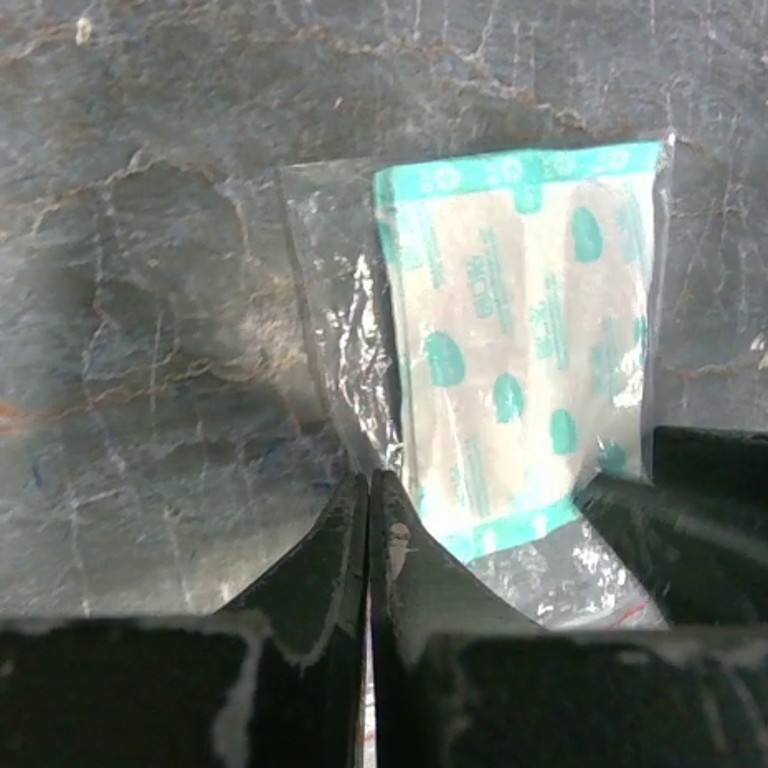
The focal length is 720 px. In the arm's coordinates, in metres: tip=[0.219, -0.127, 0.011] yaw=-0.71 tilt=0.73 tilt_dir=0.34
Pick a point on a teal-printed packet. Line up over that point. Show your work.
Teal-printed packet: at (519, 230)
Spot straight below the gripper: (360, 480)
Error right in the picture ≈ 0.034 m
Error up in the picture ≈ 0.052 m
Picture right, in the arm's axes = (cos(yaw), sin(yaw)) = (cos(-0.71), sin(-0.71)) = (0.758, -0.652)
Picture up, in the arm's axes = (-sin(yaw), cos(yaw)) = (0.652, 0.758)
Move = error right × picture right + error up × picture up = 0.034 × (0.758, -0.652) + 0.052 × (0.652, 0.758) = (0.060, 0.017) m
Goal = tip + move = (0.219, -0.127) + (0.060, 0.017) = (0.279, -0.110) m
Distance to move = √(0.060² + 0.017²) = 0.062 m
Lined up before moving (within 0.02 m)? 0.062 ≥ 0.02, so no
